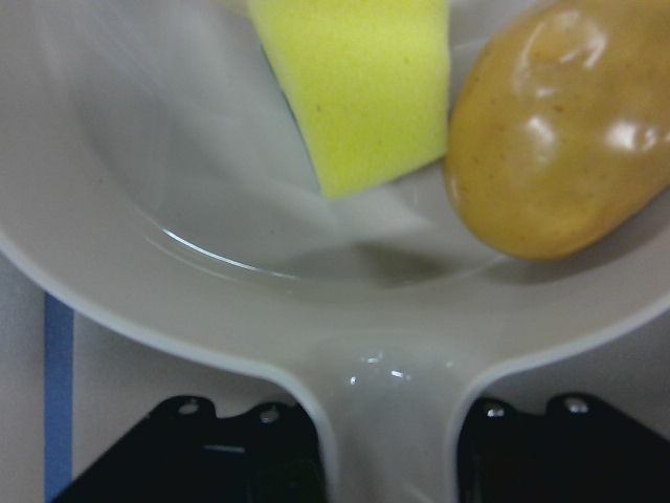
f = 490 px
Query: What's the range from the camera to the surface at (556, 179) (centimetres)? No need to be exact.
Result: 13 centimetres
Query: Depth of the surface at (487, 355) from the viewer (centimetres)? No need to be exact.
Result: 13 centimetres
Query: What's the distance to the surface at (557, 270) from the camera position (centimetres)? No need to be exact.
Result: 16 centimetres
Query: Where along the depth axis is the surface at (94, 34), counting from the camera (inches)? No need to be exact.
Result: 6 inches
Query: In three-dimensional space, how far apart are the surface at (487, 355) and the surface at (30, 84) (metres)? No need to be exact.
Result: 0.15 metres
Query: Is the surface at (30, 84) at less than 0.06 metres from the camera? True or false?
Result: False
